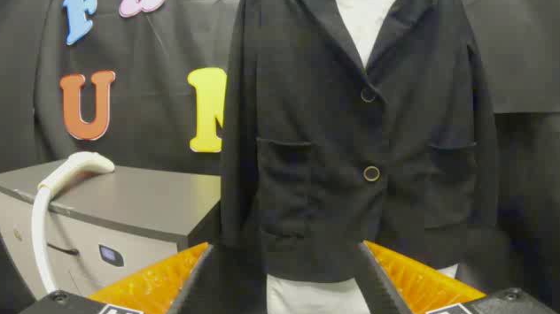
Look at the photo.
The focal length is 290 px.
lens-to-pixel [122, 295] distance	8.8 centimetres
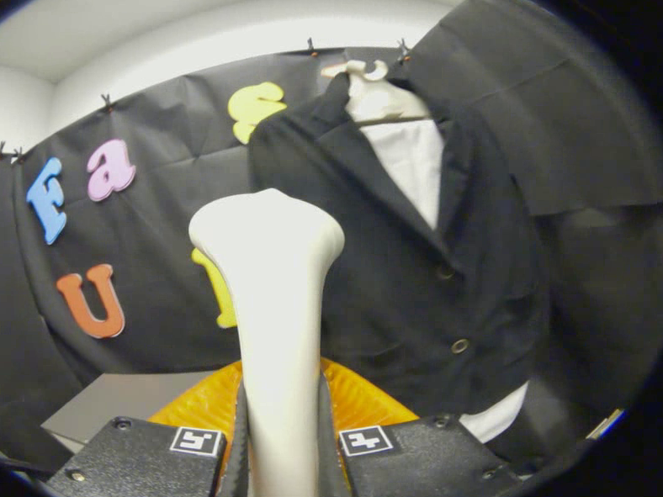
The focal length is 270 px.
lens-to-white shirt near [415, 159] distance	32.6 centimetres
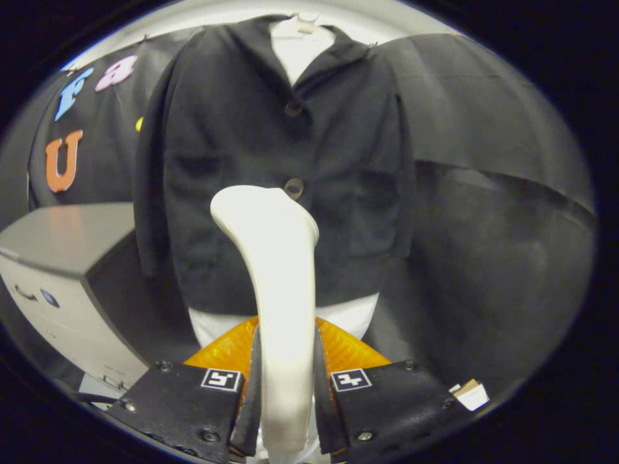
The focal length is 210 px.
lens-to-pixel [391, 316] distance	76.0 centimetres
